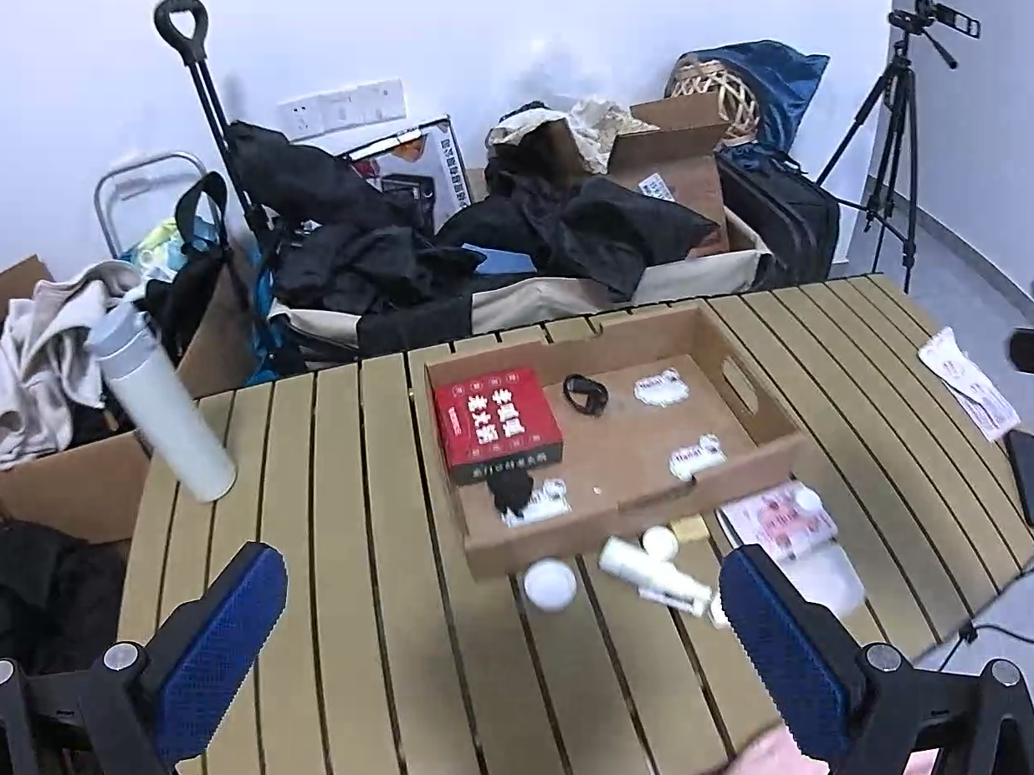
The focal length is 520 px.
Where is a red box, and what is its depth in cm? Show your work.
Position in the image: (497, 419)
Opposite edges: (441, 438), (552, 410)
Span in the image = sqrt((552 - 441)^2 + (438 - 410)^2) = 114 px
Real span ≈ 10.7 cm
Distance = focal length * real span / span in the image = 520 * 10.7 / 114 = 48.8 cm
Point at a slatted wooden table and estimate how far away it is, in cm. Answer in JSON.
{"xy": [338, 536], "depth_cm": 44.7}
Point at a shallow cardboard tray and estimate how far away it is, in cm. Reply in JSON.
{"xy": [767, 408], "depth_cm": 44.3}
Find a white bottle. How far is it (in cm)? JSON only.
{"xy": [166, 402], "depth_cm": 39.6}
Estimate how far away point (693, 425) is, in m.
0.500
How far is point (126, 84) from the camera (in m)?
0.676
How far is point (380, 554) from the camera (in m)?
0.431
